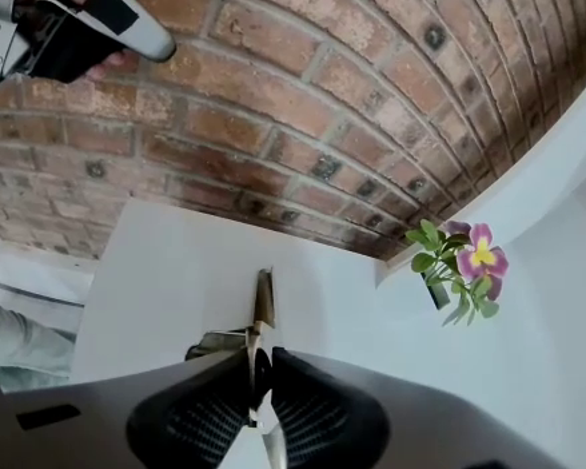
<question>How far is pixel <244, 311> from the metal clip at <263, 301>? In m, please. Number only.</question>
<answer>0.018</answer>
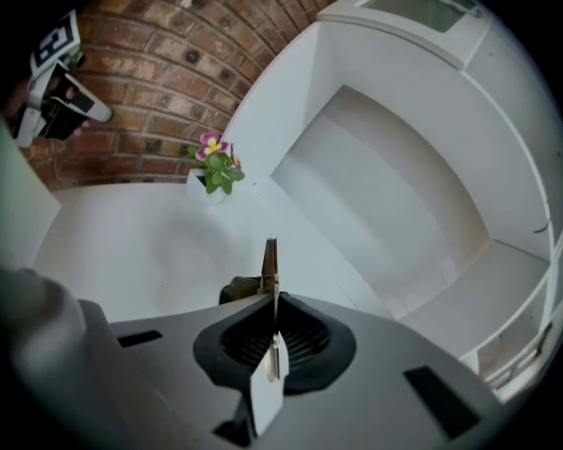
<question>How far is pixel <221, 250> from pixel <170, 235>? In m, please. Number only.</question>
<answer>0.094</answer>
